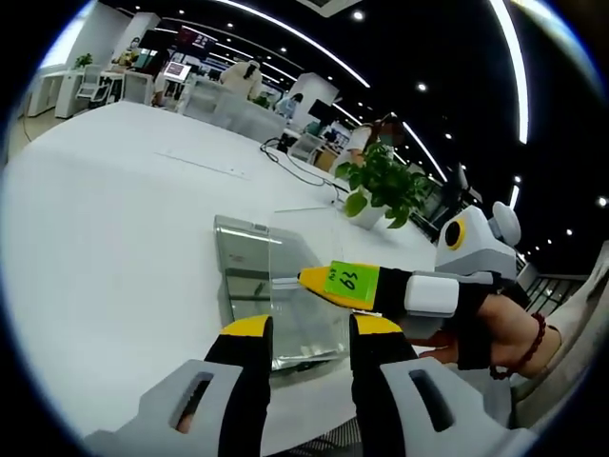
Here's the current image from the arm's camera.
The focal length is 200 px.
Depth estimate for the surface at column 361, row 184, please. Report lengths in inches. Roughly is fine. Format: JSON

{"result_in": 27}

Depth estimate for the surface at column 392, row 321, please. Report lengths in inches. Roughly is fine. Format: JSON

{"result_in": 4}

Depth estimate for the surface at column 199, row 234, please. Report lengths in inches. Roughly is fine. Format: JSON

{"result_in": 11}

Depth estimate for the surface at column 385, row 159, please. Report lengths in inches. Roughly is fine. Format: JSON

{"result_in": 26}

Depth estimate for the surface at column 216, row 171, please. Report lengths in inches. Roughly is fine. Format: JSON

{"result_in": 19}

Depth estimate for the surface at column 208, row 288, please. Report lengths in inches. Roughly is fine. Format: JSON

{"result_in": 8}

